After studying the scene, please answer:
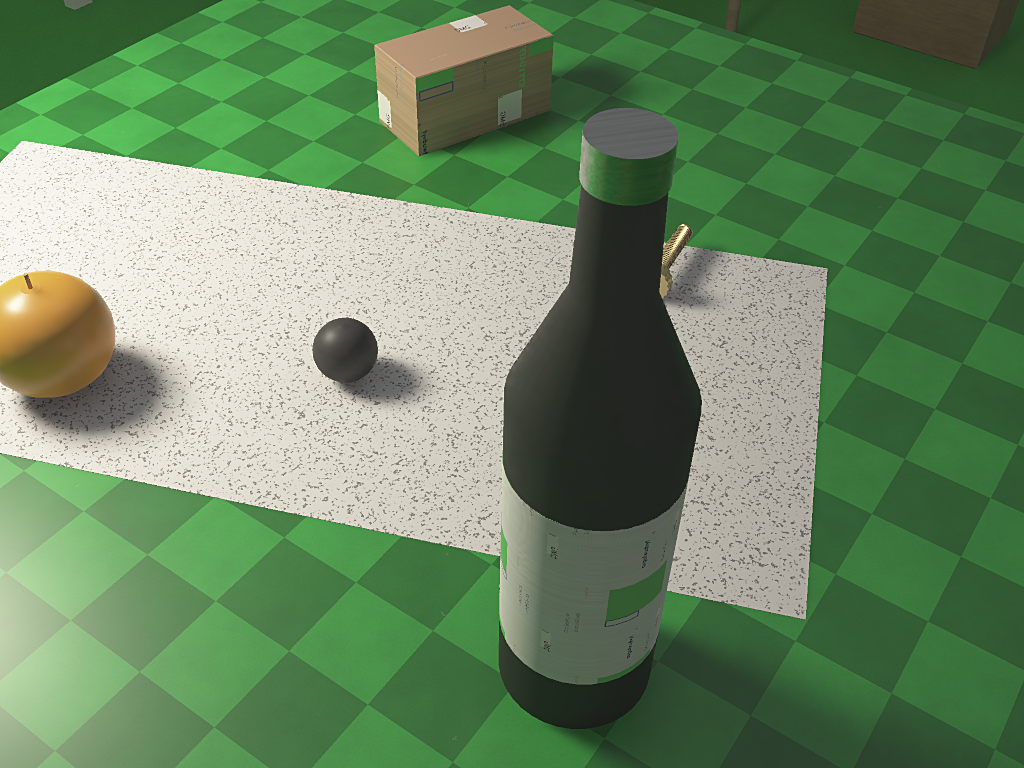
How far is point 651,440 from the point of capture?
15.90 inches

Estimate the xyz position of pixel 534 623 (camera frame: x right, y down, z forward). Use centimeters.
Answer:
(1.0, 10.4, 48.6)

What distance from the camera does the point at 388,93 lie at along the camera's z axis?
2.904 feet

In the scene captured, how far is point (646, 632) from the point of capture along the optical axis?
49.7 centimetres

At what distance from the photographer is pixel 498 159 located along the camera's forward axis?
884 mm

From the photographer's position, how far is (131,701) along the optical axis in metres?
0.539

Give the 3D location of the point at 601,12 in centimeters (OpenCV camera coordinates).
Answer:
(8.5, -35.4, 106.9)

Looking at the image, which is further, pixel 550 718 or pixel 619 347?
pixel 550 718

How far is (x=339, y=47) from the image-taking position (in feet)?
3.312

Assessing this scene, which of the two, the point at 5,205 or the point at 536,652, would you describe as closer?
the point at 536,652

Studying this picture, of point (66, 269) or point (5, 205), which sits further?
point (5, 205)

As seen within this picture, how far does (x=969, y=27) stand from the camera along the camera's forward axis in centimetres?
236.7

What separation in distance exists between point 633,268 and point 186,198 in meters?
0.555

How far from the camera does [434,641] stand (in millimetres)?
567

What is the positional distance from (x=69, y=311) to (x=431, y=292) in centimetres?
23.3

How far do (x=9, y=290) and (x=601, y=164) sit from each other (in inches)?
17.27
